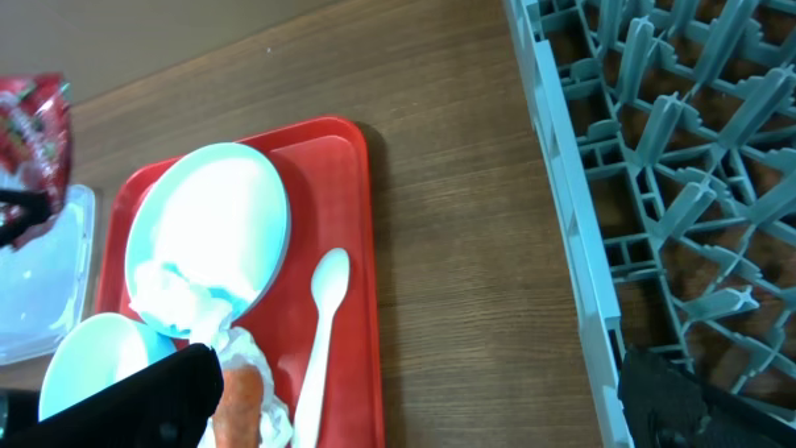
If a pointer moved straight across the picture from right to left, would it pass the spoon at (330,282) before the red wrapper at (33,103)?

yes

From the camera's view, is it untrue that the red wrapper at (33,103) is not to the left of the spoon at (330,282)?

yes

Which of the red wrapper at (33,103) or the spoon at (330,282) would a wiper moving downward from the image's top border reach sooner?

the red wrapper

